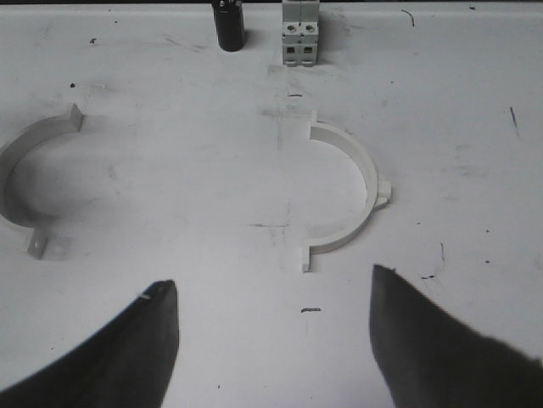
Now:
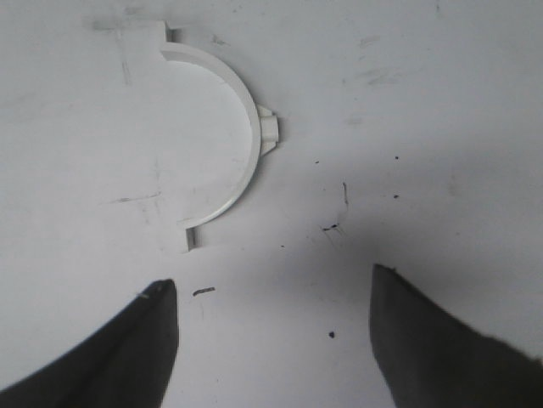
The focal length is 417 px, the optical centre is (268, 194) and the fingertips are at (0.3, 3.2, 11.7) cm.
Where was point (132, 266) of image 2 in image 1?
[255, 277]
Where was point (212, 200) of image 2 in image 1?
[328, 235]
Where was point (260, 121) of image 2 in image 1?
[378, 182]
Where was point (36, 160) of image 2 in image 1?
[201, 187]
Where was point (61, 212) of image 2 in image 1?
[210, 226]
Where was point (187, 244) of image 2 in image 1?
[302, 267]
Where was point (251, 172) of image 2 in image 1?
[364, 220]
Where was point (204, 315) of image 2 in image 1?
[308, 330]
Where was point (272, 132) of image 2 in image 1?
[387, 191]
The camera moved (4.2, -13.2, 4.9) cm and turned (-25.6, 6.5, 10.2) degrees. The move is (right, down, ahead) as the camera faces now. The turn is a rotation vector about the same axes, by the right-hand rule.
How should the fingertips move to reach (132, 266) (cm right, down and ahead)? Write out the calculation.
Same point in image 1: (255, 277)
Lens distortion: small
With the camera's turn undone = (255, 277) rotated by (25.6, -6.5, -10.2) degrees = (205, 94)
Disparity in y = 94 - 266 = -172 px
Pixels from centre = 94 - 194 = -100 px
Depth = (focal length × move down - pixels from centre × move ahead) / disparity = (417 × (-13.2) - (-100) × 4.9) / (-172) = (-5504.4 - (-490)) / (-172) = -5014.4 / (-172) = 29.2 cm
Right of the camera = (x - centre x) × depth / focal length = (132 - 268) × 29.2 / 417 = -9.5 cm
Down from the camera = (y - centre y) × depth / focal length = (266 - 194) × 29.2 / 417 = 5.0 cm
From the fingertips = (right, down, depth) - fingertips = (-9.5, 5.0, 29.2) - (0.3, 3.2, 11.7) = (-9.8, 1.8, 17.5) cm
Would the fingertips close on that exact spot? no
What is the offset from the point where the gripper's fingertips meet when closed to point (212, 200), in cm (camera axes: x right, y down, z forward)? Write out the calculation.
Same point in image 1: (328, 235)
Lens distortion: small
With the camera's turn undone = (328, 235) rotated by (25.6, -6.5, -10.2) degrees = (271, 36)
Disparity in y = 36 - 200 = -164 px
Pixels from centre = 36 - 194 = -158 px
Depth = (focal length × move down - pixels from centre × move ahead) / disparity = (417 × (-13.2) - (-158) × 4.9) / (-164) = (-5504.4 - (-774.2)) / (-164) = -4730.2 / (-164) = 28.8 cm
Right of the camera = (x - centre x) × depth / focal length = (212 - 268) × 28.8 / 417 = -3.9 cm
Down from the camera = (y - centre y) × depth / focal length = (200 - 194) × 28.8 / 417 = 0.4 cm
From the fingertips = (right, down, depth) - fingertips = (-3.9, 0.4, 28.8) - (0.3, 3.2, 11.7) = (-4.2, -2.8, 17.1) cm
Would the fingertips close on that exact spot? no
